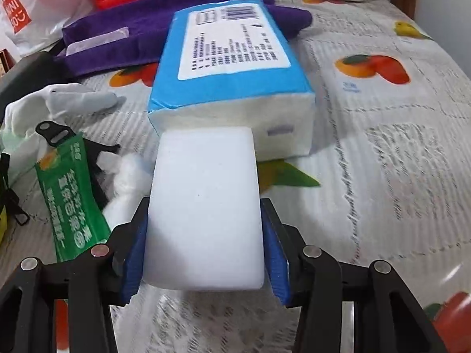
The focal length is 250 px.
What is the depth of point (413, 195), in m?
0.111
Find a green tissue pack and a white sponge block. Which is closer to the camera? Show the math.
Green tissue pack: pixel (80, 225), depth: about 13.4 cm
White sponge block: pixel (204, 241), depth: about 9.0 cm
Depths: 9.0 < 13.4
Closer: white sponge block
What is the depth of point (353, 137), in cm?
15.2
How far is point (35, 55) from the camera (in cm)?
25.0
